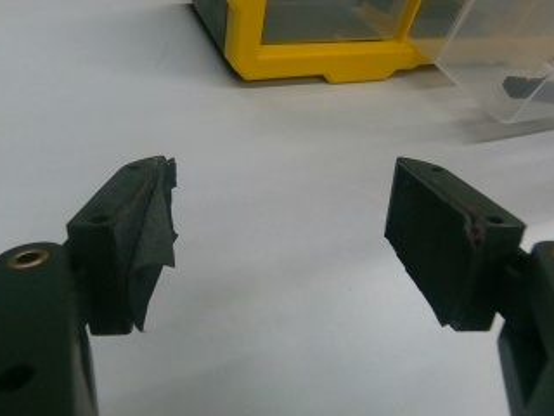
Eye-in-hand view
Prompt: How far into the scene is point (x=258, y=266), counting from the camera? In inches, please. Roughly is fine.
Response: Roughly 6 inches from the viewpoint.

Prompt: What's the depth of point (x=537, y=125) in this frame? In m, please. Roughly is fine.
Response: Its depth is about 0.29 metres.

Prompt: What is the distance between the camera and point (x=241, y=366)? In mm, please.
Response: It's about 132 millimetres away.

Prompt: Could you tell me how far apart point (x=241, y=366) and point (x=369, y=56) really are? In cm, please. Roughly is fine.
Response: The distance is about 23 centimetres.

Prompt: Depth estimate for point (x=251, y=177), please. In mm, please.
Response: I'd say 197 millimetres.

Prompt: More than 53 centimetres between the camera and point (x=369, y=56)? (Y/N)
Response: N

